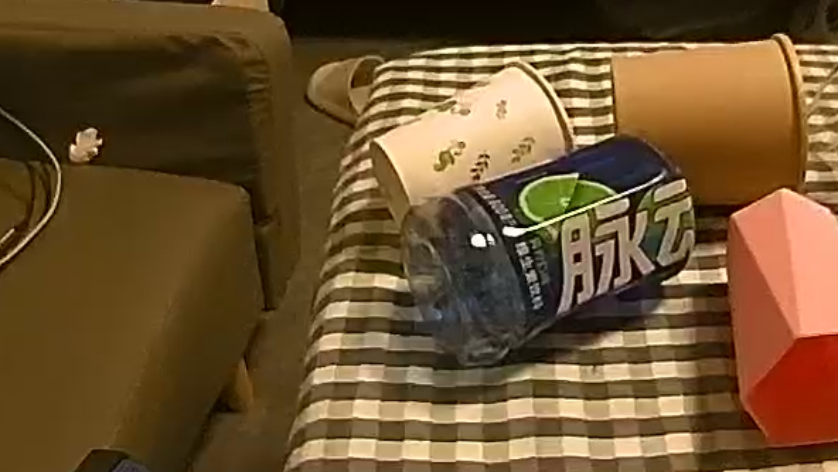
[INFO] the brown paper cup @ (x=726, y=109) width (real): 8.0 centimetres
[INFO] the brown paper cup @ (x=726, y=109) z-depth: 38.6 centimetres
[INFO] depth of the blue bottle: 32.3 centimetres
[INFO] the brown paper cup @ (x=726, y=109) / the white paper cup @ (x=507, y=122) distance: 10.0 centimetres
